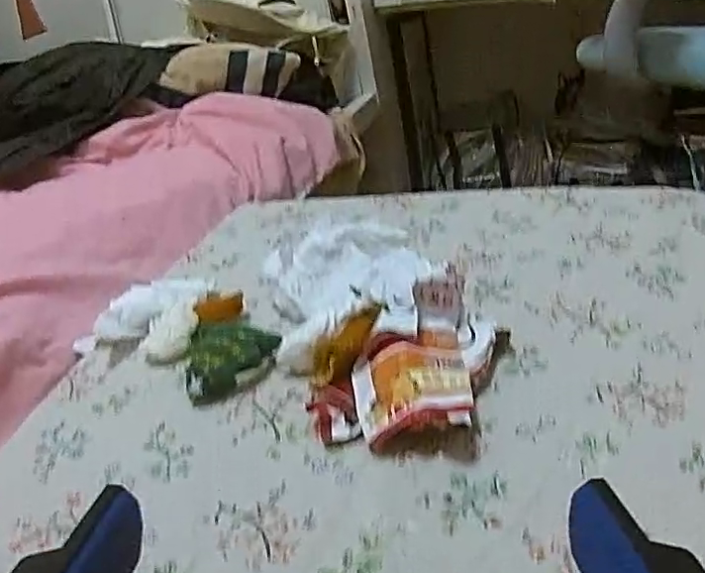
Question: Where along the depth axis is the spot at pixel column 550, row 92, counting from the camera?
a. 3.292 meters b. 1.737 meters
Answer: b.

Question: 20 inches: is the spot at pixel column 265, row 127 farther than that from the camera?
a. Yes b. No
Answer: a.

